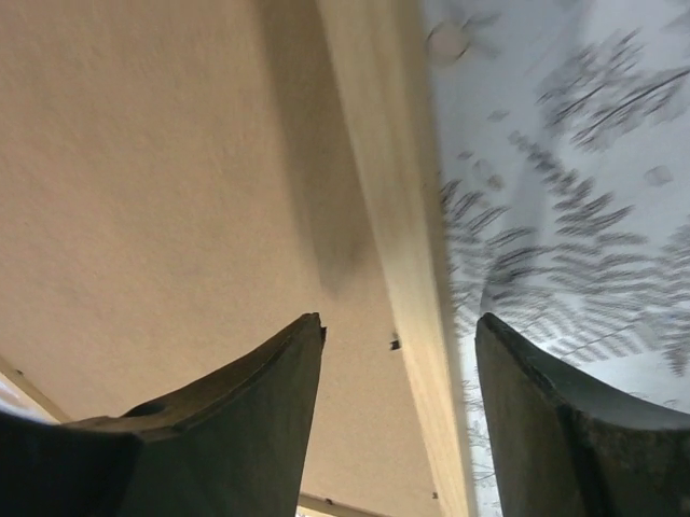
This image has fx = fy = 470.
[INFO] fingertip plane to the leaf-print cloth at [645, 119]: 0.007 metres.
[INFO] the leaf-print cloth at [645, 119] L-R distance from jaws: Right: 0.054 metres.
